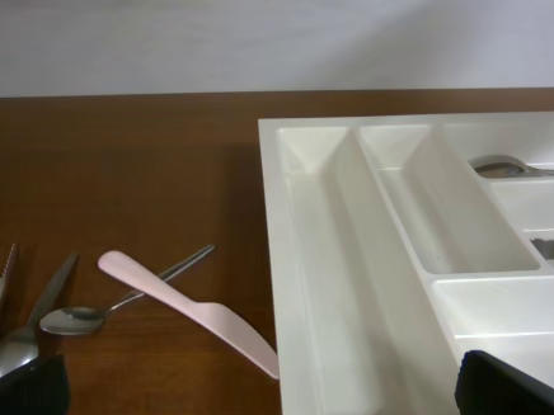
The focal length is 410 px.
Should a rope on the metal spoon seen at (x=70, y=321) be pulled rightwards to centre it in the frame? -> yes
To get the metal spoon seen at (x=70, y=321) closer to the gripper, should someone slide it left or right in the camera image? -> right
